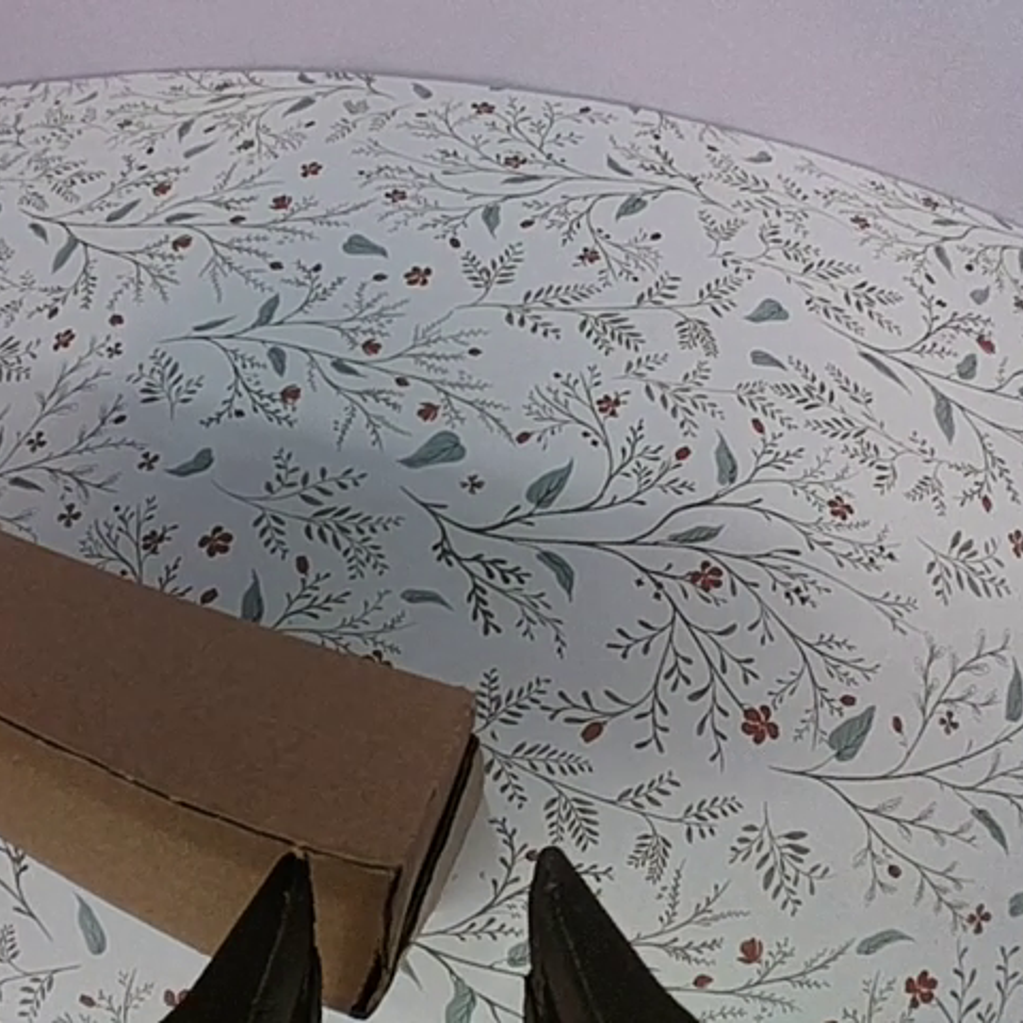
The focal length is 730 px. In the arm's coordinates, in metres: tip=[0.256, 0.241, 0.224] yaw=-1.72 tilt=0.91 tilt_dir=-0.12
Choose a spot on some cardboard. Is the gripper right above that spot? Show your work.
Cardboard: at (143, 736)
Where the gripper would land: (418, 881)
Offset right in the image ≈ -0.041 m
Offset up in the image ≈ 0.021 m
Image right, in the arm's axes = (cos(yaw), sin(yaw)) = (cos(-1.72), sin(-1.72)) = (-0.149, -0.989)
Image up, in the arm's axes = (-sin(yaw), cos(yaw)) = (0.989, -0.149)
Move = offset right × image right + offset up × image up = -0.041 × (-0.149, -0.989) + 0.021 × (0.989, -0.149) = (0.027, 0.037) m
New position = tip + move = (0.256, 0.241) + (0.027, 0.037) = (0.283, 0.278) m
Length of the move = √(0.027² + 0.037²) = 0.046 m
Lined up (within 0.02 m)? 0.046 ≥ 0.02, so no
